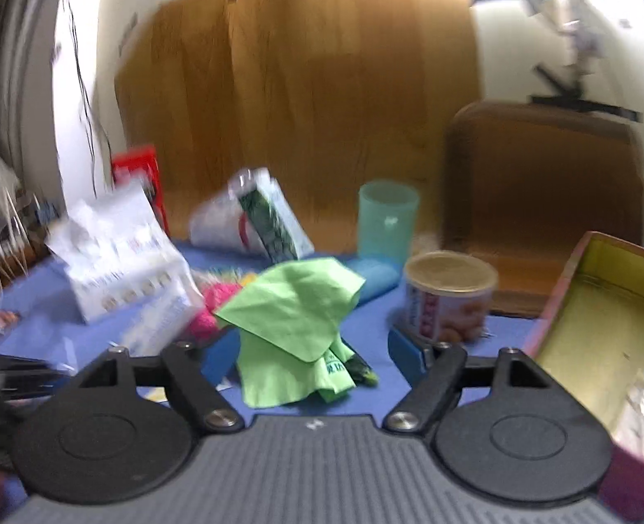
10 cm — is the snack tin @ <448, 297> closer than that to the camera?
Nope
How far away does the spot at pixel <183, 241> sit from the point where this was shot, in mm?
About 528 mm
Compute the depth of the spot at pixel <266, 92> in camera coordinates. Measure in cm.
About 45.3 cm
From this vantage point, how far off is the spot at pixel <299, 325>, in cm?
About 20.3 cm
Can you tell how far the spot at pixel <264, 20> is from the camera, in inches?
About 15.5 in
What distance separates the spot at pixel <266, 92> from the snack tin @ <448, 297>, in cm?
About 43.2 cm
